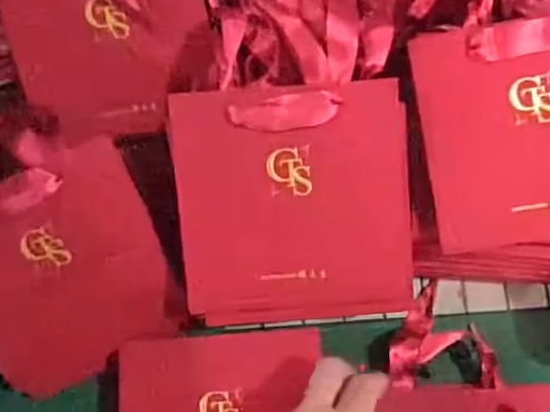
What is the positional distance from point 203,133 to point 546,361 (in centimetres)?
29.9

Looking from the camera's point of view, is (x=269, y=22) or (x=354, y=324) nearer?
(x=269, y=22)

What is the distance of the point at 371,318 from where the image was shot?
1.514 feet

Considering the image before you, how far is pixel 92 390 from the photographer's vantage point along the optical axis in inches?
18.48

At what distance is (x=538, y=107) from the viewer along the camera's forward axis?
38.0 centimetres

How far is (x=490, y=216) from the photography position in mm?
391

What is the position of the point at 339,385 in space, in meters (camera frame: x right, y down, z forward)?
(0.039, 0.108, 0.366)

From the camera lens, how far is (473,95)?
0.386 meters

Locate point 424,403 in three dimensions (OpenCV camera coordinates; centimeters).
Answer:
(10.4, 13.8, 42.4)

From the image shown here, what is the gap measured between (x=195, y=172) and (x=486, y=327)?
0.248 metres

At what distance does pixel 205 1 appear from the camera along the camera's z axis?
1.451 ft

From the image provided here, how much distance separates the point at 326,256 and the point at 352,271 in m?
0.020

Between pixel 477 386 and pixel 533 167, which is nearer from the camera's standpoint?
pixel 533 167

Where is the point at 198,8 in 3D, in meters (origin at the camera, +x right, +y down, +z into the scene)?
(-0.055, -0.142, 0.442)

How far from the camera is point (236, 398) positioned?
0.416 m

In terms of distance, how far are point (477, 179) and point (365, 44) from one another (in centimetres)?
11.2

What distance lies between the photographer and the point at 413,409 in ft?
1.389

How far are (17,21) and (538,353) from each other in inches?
17.39

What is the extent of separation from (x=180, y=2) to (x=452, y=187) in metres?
0.229

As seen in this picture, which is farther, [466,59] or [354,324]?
[354,324]

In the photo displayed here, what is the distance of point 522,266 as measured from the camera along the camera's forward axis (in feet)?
1.338
